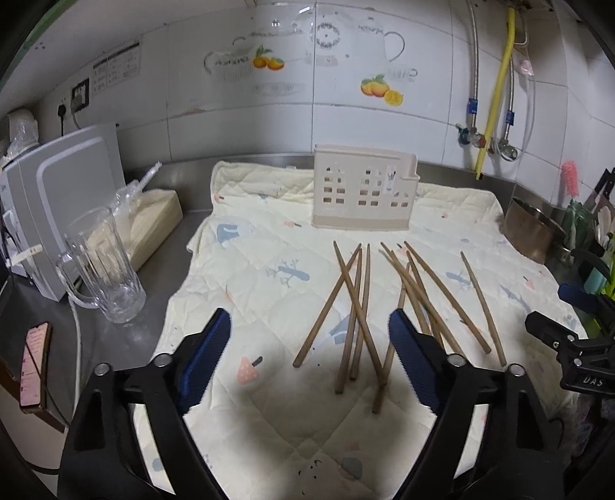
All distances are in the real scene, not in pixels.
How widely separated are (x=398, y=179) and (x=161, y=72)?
1.835 ft

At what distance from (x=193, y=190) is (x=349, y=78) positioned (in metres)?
0.422

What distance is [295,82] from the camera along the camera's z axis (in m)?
0.399

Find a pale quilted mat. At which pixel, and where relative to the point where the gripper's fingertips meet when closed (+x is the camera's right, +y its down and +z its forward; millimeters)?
(269, 246), offset (-64, -38, 244)

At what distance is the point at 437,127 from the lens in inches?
17.94

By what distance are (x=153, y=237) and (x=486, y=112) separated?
0.819 metres

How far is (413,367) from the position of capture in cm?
7.8

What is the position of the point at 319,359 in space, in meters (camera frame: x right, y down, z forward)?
(0.010, 0.109, 0.215)

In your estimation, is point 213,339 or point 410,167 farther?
point 410,167

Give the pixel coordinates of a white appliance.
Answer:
(57, 208)

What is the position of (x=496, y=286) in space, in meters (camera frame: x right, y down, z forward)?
(0.306, 0.062, 0.296)

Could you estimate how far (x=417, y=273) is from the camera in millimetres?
323

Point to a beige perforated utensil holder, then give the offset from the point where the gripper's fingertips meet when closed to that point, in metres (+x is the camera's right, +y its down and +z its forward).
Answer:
[363, 196], offset (0.093, -0.125, 0.267)

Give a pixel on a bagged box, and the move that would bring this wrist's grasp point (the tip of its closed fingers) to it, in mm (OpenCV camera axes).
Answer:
(150, 219), offset (-292, -87, 229)

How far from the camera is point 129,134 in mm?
407

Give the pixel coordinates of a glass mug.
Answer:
[103,269]

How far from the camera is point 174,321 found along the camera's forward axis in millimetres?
238

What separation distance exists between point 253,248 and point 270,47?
0.410m

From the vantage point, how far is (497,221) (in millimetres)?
501

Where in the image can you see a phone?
(34, 362)

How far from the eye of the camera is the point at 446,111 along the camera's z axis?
1.416ft

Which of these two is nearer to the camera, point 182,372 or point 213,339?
point 182,372

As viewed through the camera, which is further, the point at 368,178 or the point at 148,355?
the point at 368,178
